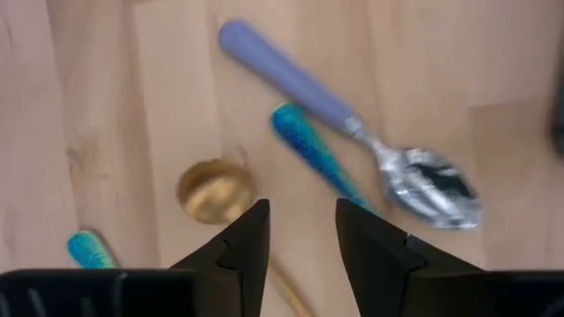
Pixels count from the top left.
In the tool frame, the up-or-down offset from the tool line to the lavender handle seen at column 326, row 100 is 31 mm up.
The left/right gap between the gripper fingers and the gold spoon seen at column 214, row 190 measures 46 mm to the left.
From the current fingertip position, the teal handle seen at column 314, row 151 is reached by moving 7 mm to the right, 6 mm up and 49 mm forward.
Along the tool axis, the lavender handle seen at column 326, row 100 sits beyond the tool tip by 59 mm.
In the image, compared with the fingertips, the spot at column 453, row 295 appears lower.
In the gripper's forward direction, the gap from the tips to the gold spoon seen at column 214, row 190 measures 41 mm.
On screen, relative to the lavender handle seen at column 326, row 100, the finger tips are lower.
